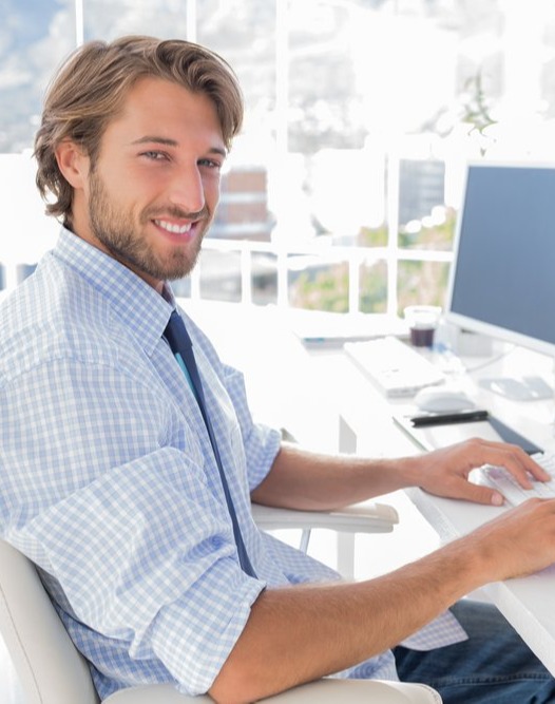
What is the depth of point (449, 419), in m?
1.774
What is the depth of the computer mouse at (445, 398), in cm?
181.5
